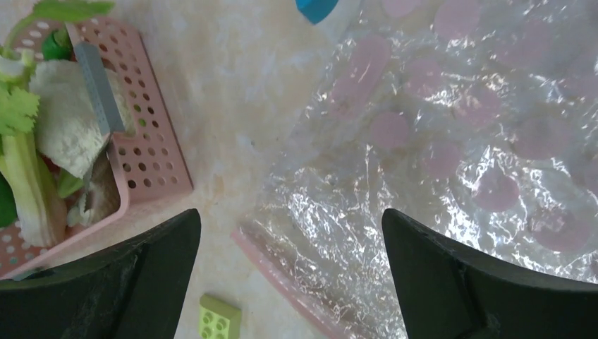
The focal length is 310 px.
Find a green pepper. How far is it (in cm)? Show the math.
Position in the image: (56, 46)
Opposite edges: (51, 33), (60, 59)
Span in pixels = sqrt((60 - 51)**2 + (59 - 33)**2) = 28 px
True span ~ 2.5 cm
Distance = focal length * true span / span in pixels = 310 * 2.5 / 28 = 27.7 cm
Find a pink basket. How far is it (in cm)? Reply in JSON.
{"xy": [152, 178], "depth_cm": 26.4}
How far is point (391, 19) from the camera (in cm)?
22.3
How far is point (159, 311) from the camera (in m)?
0.10
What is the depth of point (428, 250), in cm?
9.8
